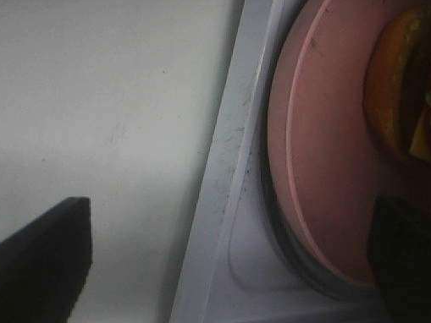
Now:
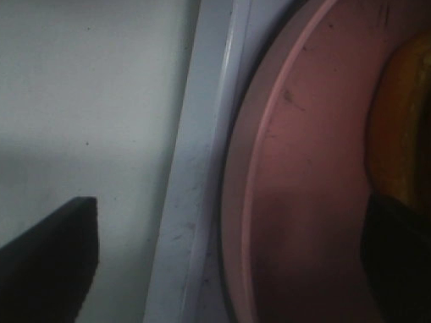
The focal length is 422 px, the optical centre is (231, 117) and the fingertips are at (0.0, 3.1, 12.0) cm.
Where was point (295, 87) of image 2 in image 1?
[318, 38]
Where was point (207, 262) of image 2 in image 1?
[249, 158]
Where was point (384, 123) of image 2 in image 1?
[378, 71]
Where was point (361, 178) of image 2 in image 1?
[360, 114]
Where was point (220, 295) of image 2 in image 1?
[258, 180]
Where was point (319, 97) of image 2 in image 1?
[333, 47]
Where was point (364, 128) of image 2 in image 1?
[363, 77]
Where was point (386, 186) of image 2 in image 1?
[378, 117]
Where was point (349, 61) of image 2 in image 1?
[355, 23]
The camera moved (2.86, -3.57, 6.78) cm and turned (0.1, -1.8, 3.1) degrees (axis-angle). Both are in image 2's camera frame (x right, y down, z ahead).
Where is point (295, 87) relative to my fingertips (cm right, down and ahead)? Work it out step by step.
Match in image 1: (318, 38)
Lens distortion: small
Corrected for the turn = (318, 38) rotated by (-0.1, 1.8, -3.1) degrees = (327, 33)
Disparity in y = 33 - 87 = -54 px
Pixels from centre = 33 - 117 = -84 px
Depth = (focal length * move down - pixels from centre * move ahead) / disparity = (422 * (-3.57) - (-84) * 6.78) / (-54) = (-1506.54 - (-569.52)) / (-54) = -937.02 / (-54) = 17.4 cm
Right of the camera = (x - centre x) * depth / focal length = (295 - 231) * 17.4 / 422 = 2.6 cm
Down from the camera = (y - centre y) * depth / focal length = (87 - 117) * 17.4 / 422 = -1.2 cm
From the fingertips = (right, down, depth) - fingertips = (2.6, -1.2, 17.4) - (0.0, 3.1, 12.0) = (2.6, -4.3, 5.4) cm
Is that point where the fingertips would close? no
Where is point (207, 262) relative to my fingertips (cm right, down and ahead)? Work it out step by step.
Match in image 1: (249, 158)
Lens distortion: small
Corrected for the turn = (249, 158) rotated by (-0.1, 1.8, -3.1) degrees = (265, 157)
Disparity in y = 157 - 262 = -105 px
Pixels from centre = 157 - 117 = 40 px
Depth = (focal length * move down - pixels from centre * move ahead) / disparity = (422 * (-3.57) - 40 * 6.78) / (-105) = (-1506.54 - 271.2) / (-105) = -1777.74 / (-105) = 16.9 cm
Right of the camera = (x - centre x) * depth / focal length = (207 - 231) * 16.9 / 422 = -1.0 cm
Down from the camera = (y - centre y) * depth / focal length = (262 - 117) * 16.9 / 422 = 5.8 cm
From the fingertips = (right, down, depth) - fingertips = (-1.0, 5.8, 16.9) - (0.0, 3.1, 12.0) = (-1.0, 2.7, 4.9) cm
Is that point where the fingertips would close? no
